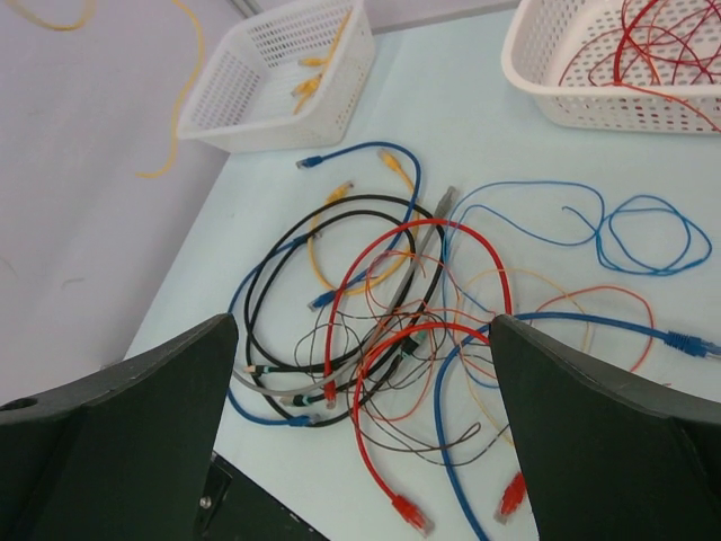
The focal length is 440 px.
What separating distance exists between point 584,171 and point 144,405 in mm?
474

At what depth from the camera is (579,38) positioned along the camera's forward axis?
51.7 cm

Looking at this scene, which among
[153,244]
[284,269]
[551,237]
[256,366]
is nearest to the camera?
[551,237]

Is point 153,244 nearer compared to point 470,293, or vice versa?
point 470,293

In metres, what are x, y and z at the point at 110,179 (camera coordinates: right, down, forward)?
(-0.435, -0.160, 0.746)

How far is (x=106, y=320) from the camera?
0.782 metres

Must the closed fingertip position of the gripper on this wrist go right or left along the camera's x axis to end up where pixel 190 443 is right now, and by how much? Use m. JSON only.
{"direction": "left", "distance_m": 0.043}

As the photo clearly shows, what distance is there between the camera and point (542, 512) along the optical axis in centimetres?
10.7

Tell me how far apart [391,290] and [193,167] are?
0.542 meters

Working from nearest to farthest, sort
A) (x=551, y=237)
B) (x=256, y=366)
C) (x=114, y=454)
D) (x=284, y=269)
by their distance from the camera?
(x=114, y=454)
(x=551, y=237)
(x=256, y=366)
(x=284, y=269)

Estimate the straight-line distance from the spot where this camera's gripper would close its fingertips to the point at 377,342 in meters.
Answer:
0.348

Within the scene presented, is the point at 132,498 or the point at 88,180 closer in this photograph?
the point at 132,498

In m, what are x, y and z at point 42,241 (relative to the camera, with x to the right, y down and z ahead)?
(-0.511, -0.050, 0.688)

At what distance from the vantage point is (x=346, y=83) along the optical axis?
65.1 cm

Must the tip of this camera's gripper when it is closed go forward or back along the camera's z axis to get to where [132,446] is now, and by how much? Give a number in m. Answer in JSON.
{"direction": "back", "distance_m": 0.065}

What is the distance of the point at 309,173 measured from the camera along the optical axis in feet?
2.279

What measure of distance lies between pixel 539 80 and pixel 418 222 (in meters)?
0.213

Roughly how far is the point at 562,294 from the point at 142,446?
0.402 metres

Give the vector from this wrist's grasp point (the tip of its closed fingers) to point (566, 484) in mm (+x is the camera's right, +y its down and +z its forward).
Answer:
(44, 29, -56)

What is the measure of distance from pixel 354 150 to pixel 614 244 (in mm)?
385

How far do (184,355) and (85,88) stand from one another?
2.548 feet

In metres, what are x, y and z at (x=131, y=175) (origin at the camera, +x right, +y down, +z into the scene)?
(-0.412, -0.173, 0.768)

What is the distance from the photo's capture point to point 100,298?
2.521ft

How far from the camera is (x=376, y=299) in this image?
52.6 cm

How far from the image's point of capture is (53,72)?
659 mm

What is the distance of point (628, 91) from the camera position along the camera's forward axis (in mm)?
370

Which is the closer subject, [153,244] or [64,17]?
[64,17]
